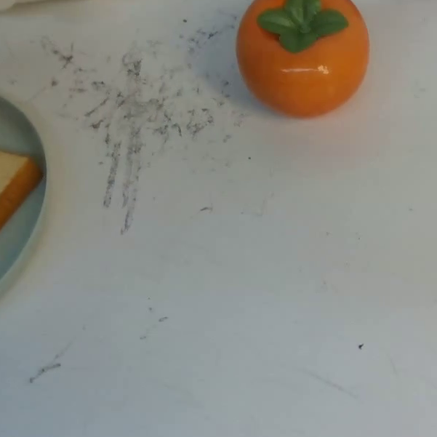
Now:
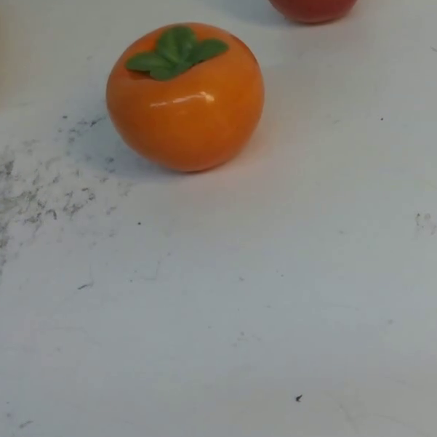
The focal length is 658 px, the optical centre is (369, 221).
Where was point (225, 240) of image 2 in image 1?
[317, 192]
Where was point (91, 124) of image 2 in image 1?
[208, 36]
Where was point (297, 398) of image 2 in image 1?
[359, 346]
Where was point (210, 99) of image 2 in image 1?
[326, 73]
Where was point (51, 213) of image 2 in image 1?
[177, 128]
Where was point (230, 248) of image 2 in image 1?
[320, 201]
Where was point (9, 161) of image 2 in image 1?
[137, 60]
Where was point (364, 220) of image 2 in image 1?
[431, 202]
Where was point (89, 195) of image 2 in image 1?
[208, 118]
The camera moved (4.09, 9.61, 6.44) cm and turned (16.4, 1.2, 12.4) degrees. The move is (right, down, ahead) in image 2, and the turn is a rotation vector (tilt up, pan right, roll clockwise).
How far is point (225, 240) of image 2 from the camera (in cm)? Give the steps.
In image 1: (317, 192)
Lens distortion: small
With the camera's turn undone = (317, 192) rotated by (-16.4, -1.2, -12.4) degrees = (317, 396)
Shift in y = 396 - 240 = 156 px
Pixels from centre = 396 - 221 = 175 px
Depth = (focal length × move down - pixels from centre × move ahead) / shift = (658 × 9.61 - 175 × 6.44) / 156 = (6323.38 - 1127) / 156 = 5196.38 / 156 = 33.3 cm
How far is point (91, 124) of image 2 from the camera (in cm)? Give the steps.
In image 1: (208, 36)
Lens distortion: small
With the camera's turn undone = (208, 36) rotated by (-16.4, -1.2, -12.4) degrees = (183, 266)
Shift in y = 266 - 124 = 142 px
Pixels from centre = 266 - 221 = 45 px
Depth = (focal length × move down - pixels from centre × move ahead) / shift = (658 × 9.61 - 45 × 6.44) / 142 = (6323.38 - 289.8) / 142 = 6033.58 / 142 = 42.5 cm
